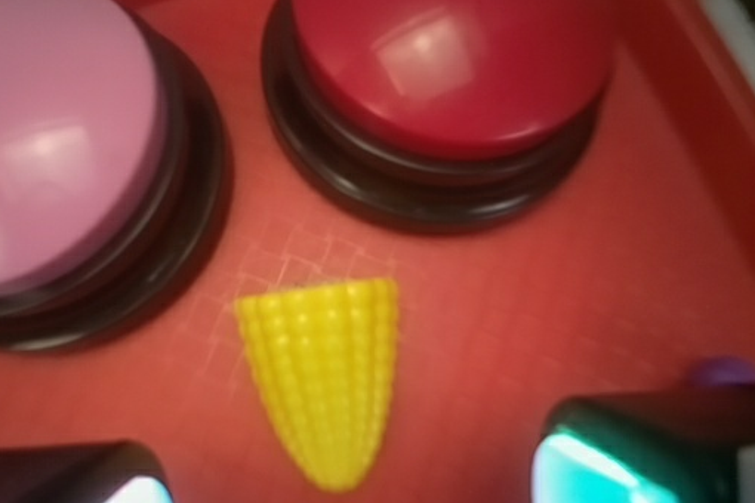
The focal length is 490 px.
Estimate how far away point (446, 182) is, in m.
0.103
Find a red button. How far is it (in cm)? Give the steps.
Location: (456, 48)
Edge pixels: (301, 48), (612, 48)
Span in the image = 612 - 301 = 311 px
True span ≈ 6.5 cm
Depth = focal length × true span / span in the image = 490 × 6.5 / 311 = 10.2 cm
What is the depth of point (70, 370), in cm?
11.1
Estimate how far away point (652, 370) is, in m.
0.122
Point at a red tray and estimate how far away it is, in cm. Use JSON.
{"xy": [680, 250], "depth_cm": 12.8}
